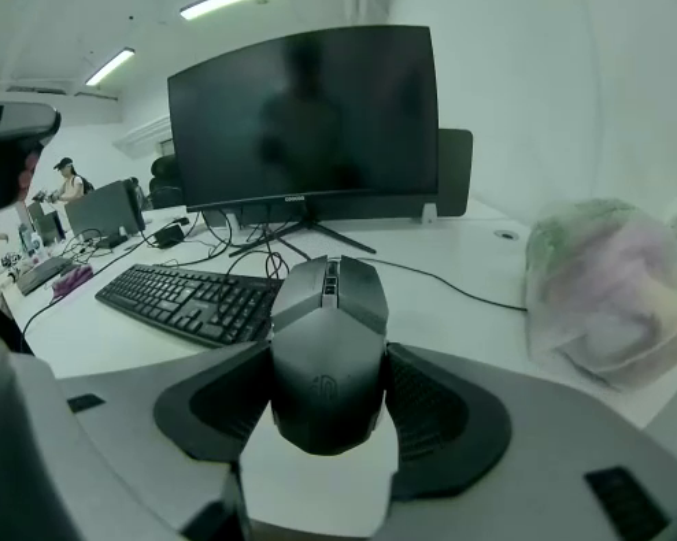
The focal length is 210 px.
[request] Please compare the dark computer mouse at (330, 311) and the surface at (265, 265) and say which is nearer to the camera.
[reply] The dark computer mouse at (330, 311).
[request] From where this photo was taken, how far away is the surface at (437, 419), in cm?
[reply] About 7.1cm.
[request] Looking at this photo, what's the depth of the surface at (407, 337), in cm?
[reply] About 24.2cm.
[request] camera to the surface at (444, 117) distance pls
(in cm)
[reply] About 95.5cm.
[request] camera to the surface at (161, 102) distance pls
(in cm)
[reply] About 230.4cm.
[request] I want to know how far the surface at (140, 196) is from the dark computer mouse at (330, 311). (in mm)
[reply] About 4596mm.
